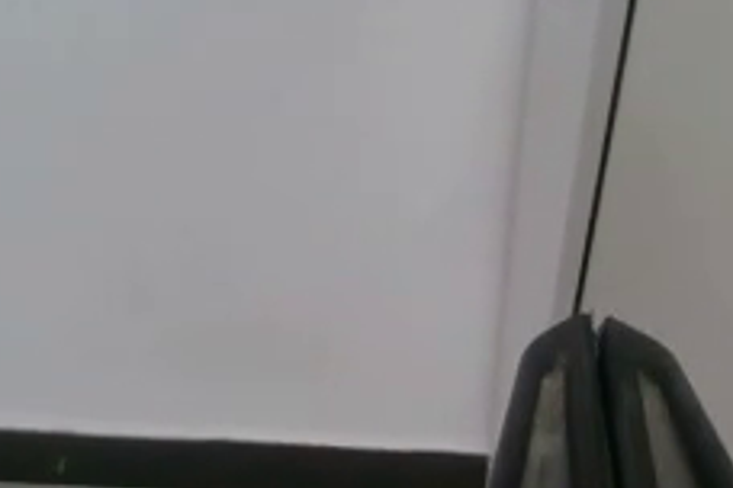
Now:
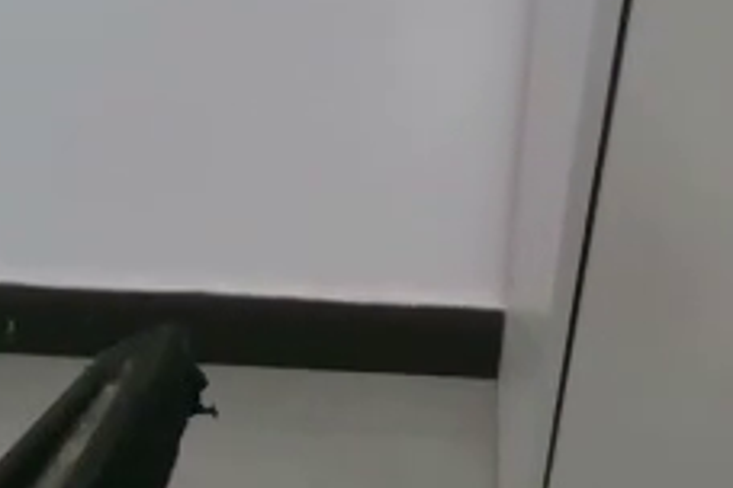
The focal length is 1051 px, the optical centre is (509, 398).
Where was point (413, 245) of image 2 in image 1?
[411, 408]
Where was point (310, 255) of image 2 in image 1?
[323, 413]
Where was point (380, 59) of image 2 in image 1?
[390, 278]
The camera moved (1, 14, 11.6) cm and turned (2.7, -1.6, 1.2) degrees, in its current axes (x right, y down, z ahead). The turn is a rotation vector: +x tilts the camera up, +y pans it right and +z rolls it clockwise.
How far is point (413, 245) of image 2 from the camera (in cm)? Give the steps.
Same point in image 1: (411, 408)
Lens distortion: small
Without the rotation = (411, 408) rotated by (-2.7, 1.6, -1.2) degrees = (441, 459)
Shift in y = 459 - 245 = 214 px
Pixels from centre = 459 - 398 = 61 px
Depth = (focal length × move down - pixels from centre × move ahead) / shift = (1051 × 14 - 61 × 11.6) / 214 = (14714 - 707.6) / 214 = 14006.4 / 214 = 65.5 cm
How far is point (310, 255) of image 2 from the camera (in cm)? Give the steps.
Same point in image 1: (323, 413)
Lens distortion: small
Without the rotation = (323, 413) rotated by (-2.7, 1.6, -1.2) degrees = (354, 466)
Shift in y = 466 - 255 = 211 px
Pixels from centre = 466 - 398 = 68 px
Depth = (focal length × move down - pixels from centre × move ahead) / shift = (1051 × 14 - 68 × 11.6) / 211 = (14714 - 788.8) / 211 = 13925.2 / 211 = 66.0 cm
